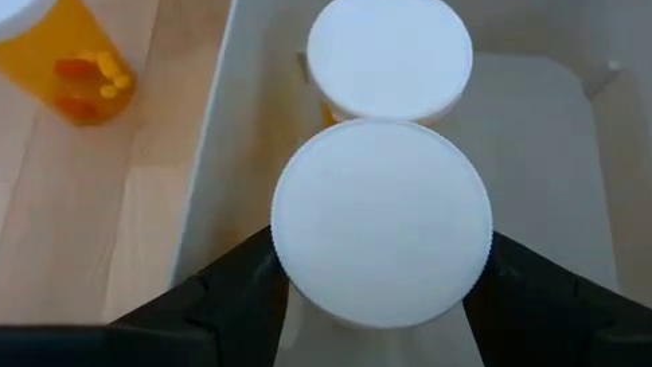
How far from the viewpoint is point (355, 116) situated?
0.102m

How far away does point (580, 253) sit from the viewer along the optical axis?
147 mm

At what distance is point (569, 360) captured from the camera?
0.204ft

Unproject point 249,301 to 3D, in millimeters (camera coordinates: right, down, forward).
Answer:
(-12, 19, 70)

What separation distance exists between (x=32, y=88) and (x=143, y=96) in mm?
39

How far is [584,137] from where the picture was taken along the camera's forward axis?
0.526 ft

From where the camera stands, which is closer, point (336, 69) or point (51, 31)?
point (336, 69)

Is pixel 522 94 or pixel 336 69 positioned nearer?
pixel 336 69

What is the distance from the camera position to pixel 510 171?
15.9 cm

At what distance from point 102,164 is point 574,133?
0.181 m

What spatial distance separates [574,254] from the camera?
5.79 inches

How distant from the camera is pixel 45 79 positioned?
158 mm

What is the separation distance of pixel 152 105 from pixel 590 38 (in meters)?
0.174

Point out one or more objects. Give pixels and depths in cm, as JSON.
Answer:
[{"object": "pill bottle", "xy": [382, 223], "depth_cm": 7.8}, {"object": "white cap", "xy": [307, 284], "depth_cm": 7.7}]

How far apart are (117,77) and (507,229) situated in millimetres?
163

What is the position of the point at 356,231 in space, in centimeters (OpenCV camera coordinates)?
(0.6, 0.9, 7.8)

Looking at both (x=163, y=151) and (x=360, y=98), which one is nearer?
(x=360, y=98)

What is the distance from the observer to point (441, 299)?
7.5 cm
